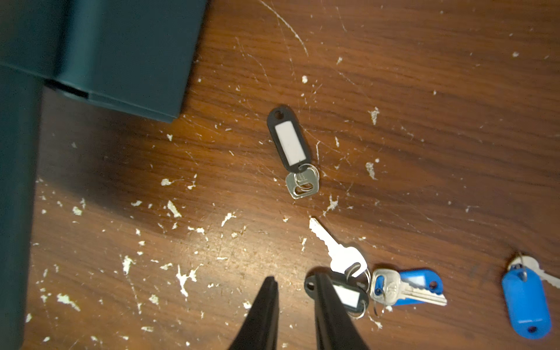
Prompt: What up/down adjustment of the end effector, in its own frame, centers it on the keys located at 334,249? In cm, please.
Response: 3.2 cm down

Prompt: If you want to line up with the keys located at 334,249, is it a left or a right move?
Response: Right

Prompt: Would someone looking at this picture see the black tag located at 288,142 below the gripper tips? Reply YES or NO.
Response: NO

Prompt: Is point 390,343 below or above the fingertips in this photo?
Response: Below

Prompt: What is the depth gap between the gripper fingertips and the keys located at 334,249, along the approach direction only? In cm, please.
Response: 5.4 cm

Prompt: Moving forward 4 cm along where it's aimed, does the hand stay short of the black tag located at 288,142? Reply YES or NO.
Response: YES

